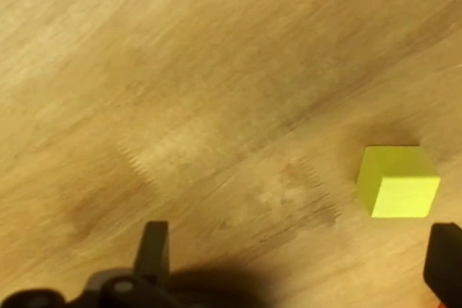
From the image, the width of the yellow block is estimated at 4.5 centimetres.
Seen from the camera, the yellow block lies at a depth of 26.8 centimetres.
